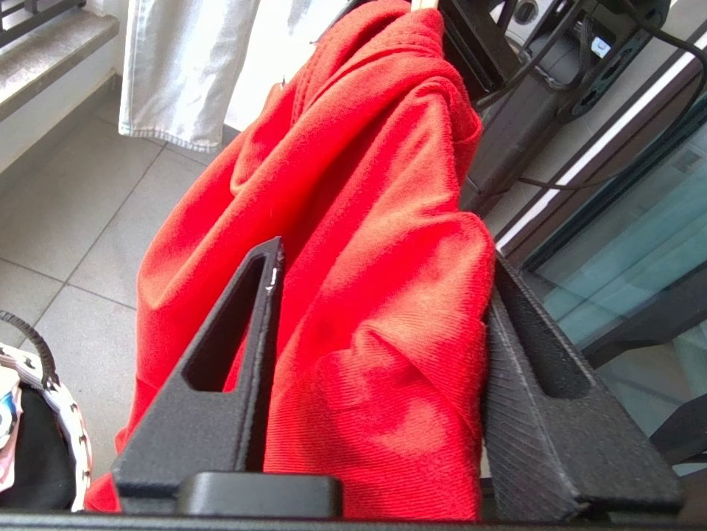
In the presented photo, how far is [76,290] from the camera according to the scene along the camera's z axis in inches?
42.20

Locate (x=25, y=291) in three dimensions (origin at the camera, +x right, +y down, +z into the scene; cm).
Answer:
(-71.8, 5.7, 100.8)

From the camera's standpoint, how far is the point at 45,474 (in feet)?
1.85

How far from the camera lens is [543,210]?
5.528ft

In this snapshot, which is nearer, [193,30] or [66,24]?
[193,30]

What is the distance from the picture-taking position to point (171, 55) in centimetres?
82.2

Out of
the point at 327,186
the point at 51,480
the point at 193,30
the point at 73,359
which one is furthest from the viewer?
the point at 73,359

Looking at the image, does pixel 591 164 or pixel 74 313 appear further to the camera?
pixel 591 164

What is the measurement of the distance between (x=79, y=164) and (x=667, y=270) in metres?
1.70

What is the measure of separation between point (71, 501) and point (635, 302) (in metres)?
1.53

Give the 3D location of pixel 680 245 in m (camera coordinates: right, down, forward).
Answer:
(0.930, -0.055, 1.414)

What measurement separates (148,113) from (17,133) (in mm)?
444

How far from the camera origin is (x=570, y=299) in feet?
5.40

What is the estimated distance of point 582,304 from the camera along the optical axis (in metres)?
1.61

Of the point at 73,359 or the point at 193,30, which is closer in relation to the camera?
the point at 193,30

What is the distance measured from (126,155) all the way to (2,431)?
3.345ft

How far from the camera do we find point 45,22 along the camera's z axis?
115.9 centimetres

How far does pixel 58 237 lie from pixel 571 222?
60.54 inches

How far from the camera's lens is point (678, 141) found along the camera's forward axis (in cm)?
141.4

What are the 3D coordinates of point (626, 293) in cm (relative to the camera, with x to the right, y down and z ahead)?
(83.7, 8.6, 151.5)

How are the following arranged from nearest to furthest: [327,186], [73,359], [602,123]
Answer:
[327,186] → [73,359] → [602,123]

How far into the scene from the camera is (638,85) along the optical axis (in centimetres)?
140.2

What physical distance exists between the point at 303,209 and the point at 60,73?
1.30 meters
